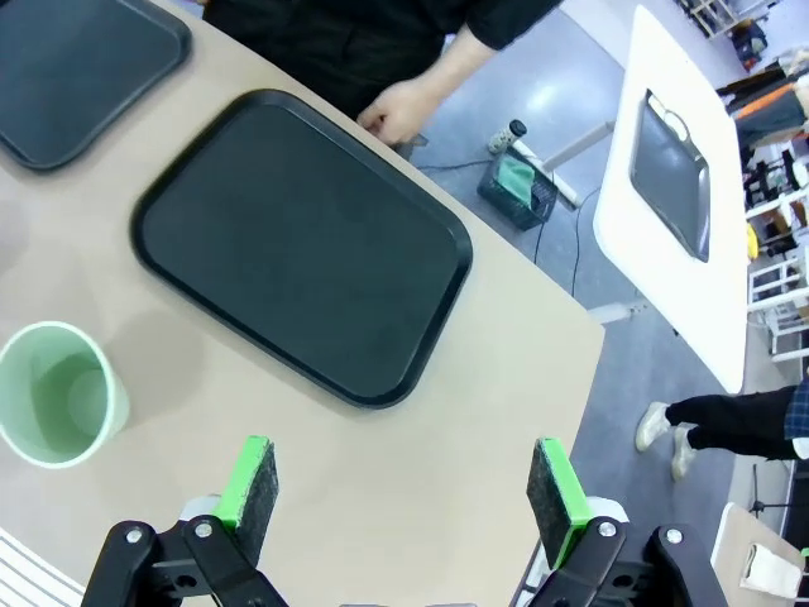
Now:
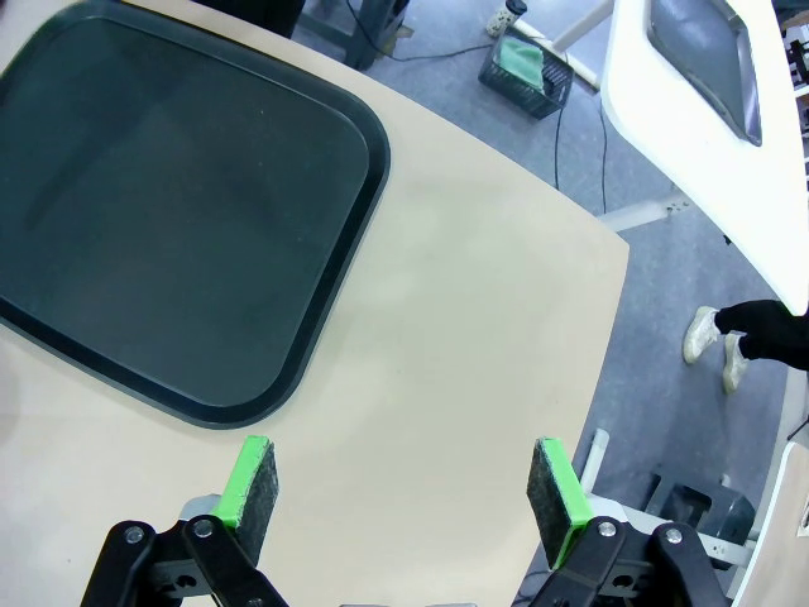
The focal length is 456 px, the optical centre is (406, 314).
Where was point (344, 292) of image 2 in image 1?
[441, 336]
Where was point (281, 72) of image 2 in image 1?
[410, 188]
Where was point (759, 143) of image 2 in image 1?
[706, 260]
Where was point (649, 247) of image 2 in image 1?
[609, 345]
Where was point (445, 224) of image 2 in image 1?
[499, 302]
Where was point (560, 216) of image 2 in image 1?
[564, 305]
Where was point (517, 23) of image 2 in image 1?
[516, 143]
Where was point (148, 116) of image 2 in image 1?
[325, 197]
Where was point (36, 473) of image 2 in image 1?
[205, 433]
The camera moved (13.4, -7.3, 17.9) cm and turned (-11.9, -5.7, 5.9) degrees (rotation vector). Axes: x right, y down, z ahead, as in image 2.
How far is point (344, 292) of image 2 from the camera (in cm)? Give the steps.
Match in image 1: (441, 336)
Lens distortion: small
With the camera's turn undone = (441, 336) rotated by (11.9, 5.7, -5.9) degrees = (485, 234)
Disparity in x = 485 - 344 = 141 px
Pixels from centre = 485 - 406 = 79 px
Depth = (focal length * move right - pixels from centre * move ahead) / disparity = (456 * 13.4 - 79 * 17.9) / 141 = (6110.4 - 1414.1) / 141 = 4696.3 / 141 = 33.3 cm
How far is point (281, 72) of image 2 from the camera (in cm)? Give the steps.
Match in image 1: (410, 188)
Lens distortion: too large to triangulate
Estimated depth: about 31.3 cm
